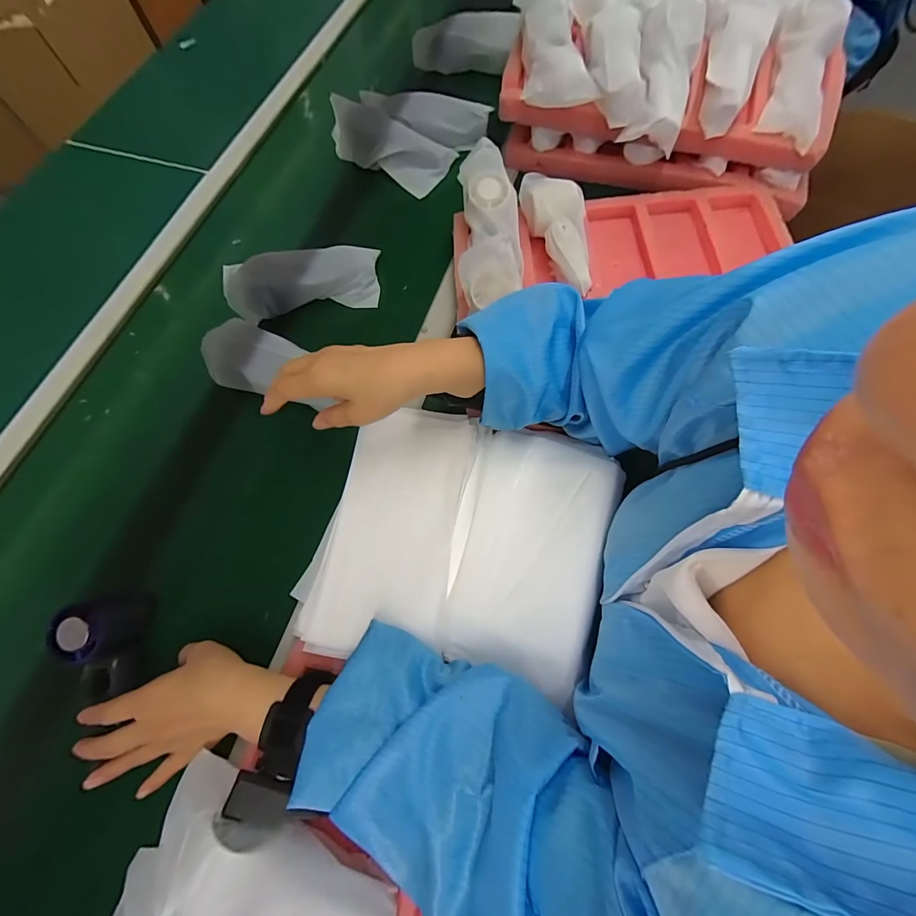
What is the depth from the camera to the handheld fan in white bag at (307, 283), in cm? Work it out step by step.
Opposite edges: (223, 294), (376, 274)
True span across the line of sight: about 21.0 cm
Span in the image = sqrt((376 - 223)^2 + (294 - 274)^2) = 154 px
Focal length: about 390 px
Depth = focal length * true span / span in the image = 390 * 21.0 / 154 = 53.2 cm
